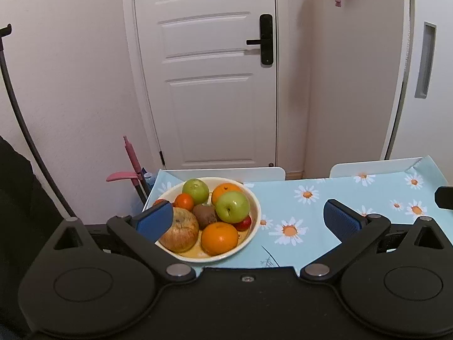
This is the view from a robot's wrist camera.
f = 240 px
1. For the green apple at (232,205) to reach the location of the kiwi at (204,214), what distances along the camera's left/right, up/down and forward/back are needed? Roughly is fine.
Left: 0.05 m, down: 0.02 m, forward: 0.02 m.
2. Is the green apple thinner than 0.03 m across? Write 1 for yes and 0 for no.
0
